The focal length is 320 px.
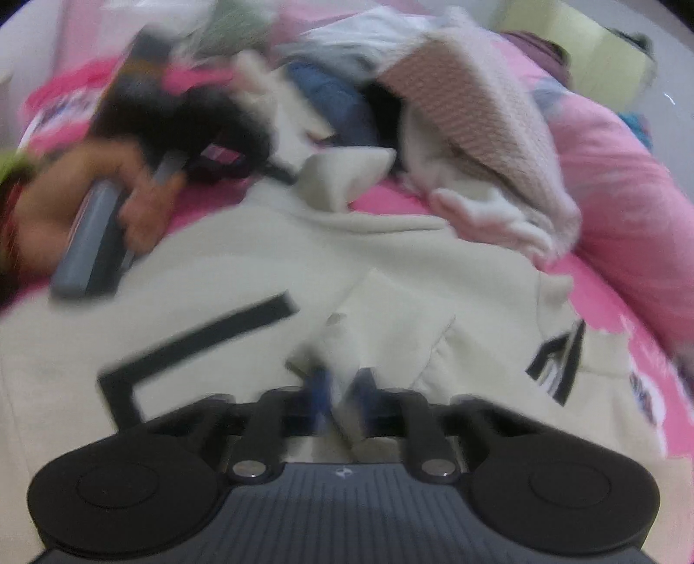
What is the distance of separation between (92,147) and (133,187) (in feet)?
0.126

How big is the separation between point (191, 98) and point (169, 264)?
0.098 metres

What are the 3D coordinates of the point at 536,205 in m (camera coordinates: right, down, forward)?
(0.254, -0.122, 0.363)

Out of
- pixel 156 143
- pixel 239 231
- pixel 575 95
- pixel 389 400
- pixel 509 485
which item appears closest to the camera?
pixel 509 485

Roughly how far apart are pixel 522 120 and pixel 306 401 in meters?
0.410

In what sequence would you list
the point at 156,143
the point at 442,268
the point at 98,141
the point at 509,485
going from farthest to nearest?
the point at 442,268, the point at 156,143, the point at 98,141, the point at 509,485

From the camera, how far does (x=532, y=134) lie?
328 millimetres

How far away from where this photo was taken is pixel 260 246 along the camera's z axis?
0.659ft

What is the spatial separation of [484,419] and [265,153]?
0.210 m

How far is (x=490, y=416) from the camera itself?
0.077 meters

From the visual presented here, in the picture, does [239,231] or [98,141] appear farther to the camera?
[239,231]

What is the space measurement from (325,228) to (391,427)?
0.169 m

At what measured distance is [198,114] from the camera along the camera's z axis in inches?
5.90

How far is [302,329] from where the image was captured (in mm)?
178

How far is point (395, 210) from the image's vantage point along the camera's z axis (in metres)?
0.351

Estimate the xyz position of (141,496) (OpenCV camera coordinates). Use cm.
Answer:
(-3.7, 3.6, 4.2)

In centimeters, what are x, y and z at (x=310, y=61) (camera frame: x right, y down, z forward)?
(-5.3, -37.4, 41.3)

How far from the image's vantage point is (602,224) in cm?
42.9

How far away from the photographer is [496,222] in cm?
34.9

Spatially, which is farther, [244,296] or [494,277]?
[494,277]

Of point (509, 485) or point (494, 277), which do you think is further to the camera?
point (494, 277)

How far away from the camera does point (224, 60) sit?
578mm

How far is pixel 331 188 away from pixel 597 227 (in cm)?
50.8
